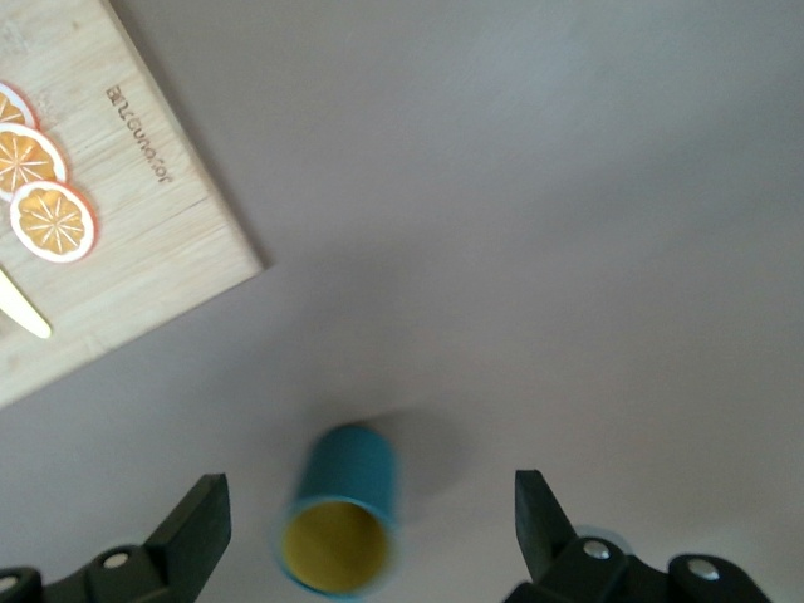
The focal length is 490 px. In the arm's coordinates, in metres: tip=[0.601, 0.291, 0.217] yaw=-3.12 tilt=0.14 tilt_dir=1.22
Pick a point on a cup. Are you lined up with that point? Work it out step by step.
Cup: pixel (341, 523)
Spot straight below the gripper: (401, 313)
Error right in the picture ≈ -0.048 m
Error up in the picture ≈ -0.157 m
Picture right, in the arm's axes = (cos(yaw), sin(yaw)) = (cos(-3.12), sin(-3.12)) = (-1.000, -0.022)
Picture up, in the arm's axes = (-sin(yaw), cos(yaw)) = (0.022, -1.000)
Move = error right × picture right + error up × picture up = -0.048 × (-1.000, -0.022) + (-0.157) × (0.022, -1.000) = (0.045, 0.158) m
Goal = tip + move = (0.601, 0.291) + (0.045, 0.158) = (0.646, 0.449) m
Length of the move = √(0.045² + 0.158²) = 0.164 m
Lined up (within 0.02 m)? 0.164 ≥ 0.02, so no
